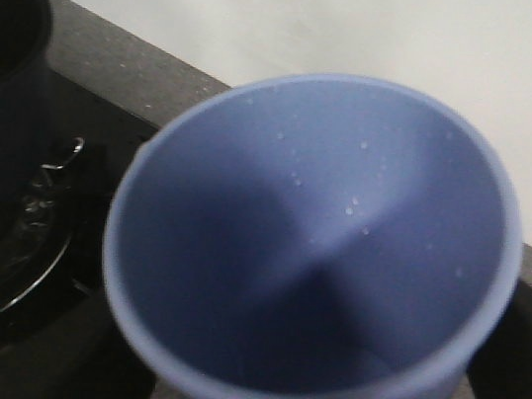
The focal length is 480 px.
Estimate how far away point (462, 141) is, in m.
0.10
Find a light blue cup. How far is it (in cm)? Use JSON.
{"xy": [314, 239], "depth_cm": 13.7}
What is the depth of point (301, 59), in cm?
45.6
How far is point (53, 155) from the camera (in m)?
0.30
